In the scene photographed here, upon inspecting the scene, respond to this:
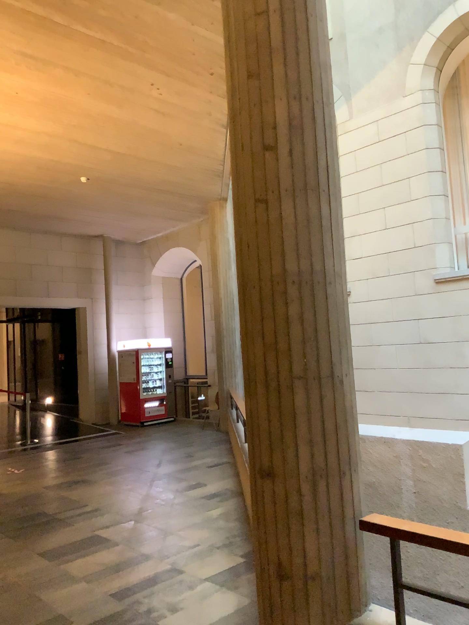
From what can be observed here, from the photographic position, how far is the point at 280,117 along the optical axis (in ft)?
7.91

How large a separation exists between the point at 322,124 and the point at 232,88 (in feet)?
1.56

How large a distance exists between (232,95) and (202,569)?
11.0ft

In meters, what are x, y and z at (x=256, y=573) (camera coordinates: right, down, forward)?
(0.11, 1.23, 2.38)

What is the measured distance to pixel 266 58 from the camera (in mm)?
2459

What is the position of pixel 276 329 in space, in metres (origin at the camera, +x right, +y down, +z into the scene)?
(0.19, 0.11, 2.36)

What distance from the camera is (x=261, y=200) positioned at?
244 centimetres

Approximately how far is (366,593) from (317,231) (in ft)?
5.51

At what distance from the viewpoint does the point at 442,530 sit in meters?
2.04

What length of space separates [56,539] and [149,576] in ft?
4.10

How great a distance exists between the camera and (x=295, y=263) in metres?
2.35

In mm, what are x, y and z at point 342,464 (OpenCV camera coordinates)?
(487, 710, 2334)

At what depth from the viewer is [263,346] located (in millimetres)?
2404

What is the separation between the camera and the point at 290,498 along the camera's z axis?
7.54 feet

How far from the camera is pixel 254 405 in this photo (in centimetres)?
243

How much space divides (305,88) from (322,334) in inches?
45.8

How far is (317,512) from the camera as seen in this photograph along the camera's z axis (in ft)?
7.45

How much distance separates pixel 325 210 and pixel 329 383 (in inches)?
31.5
